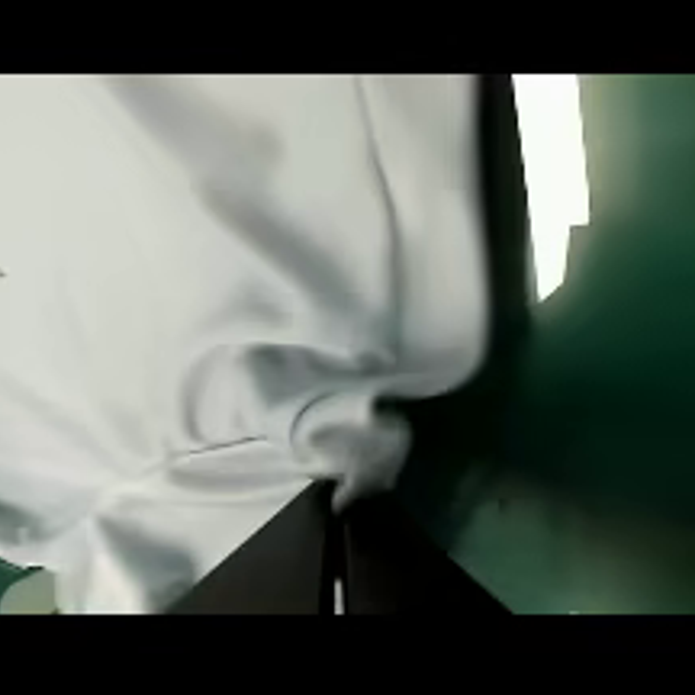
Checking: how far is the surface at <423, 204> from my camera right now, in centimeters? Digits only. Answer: 12.0
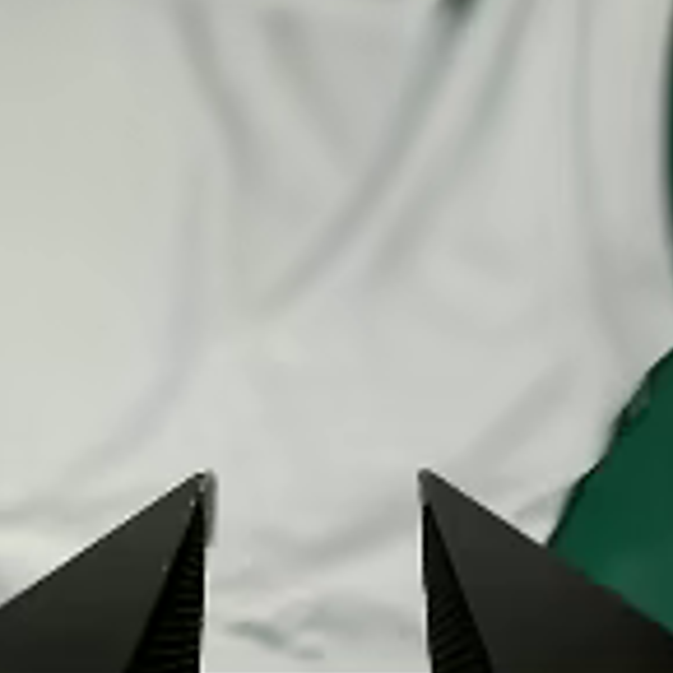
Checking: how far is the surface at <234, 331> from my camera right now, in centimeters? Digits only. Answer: 26.1
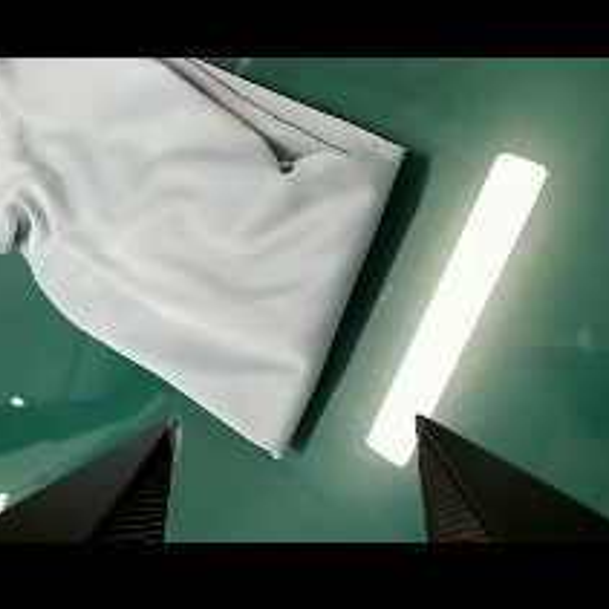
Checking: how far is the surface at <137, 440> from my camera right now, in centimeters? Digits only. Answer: 14.7
